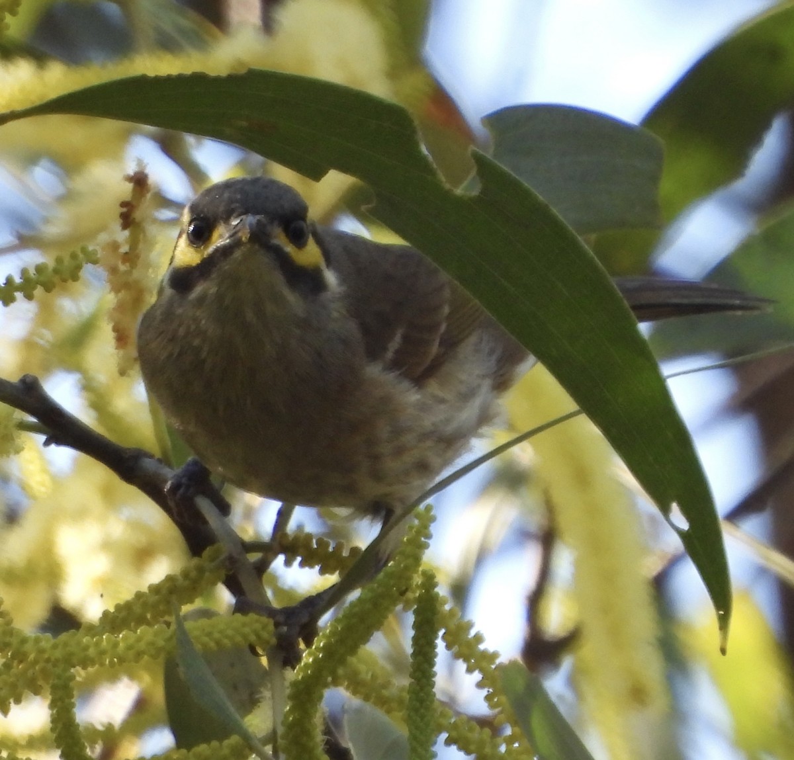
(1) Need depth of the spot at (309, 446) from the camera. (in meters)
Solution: 0.317 m
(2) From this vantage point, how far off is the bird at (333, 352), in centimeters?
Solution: 32.8 cm
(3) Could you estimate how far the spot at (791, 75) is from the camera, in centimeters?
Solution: 28.4 cm
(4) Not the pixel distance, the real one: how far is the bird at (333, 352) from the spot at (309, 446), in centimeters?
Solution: 2.0 cm
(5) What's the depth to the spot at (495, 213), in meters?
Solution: 0.198 m
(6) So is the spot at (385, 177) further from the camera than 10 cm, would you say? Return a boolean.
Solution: True
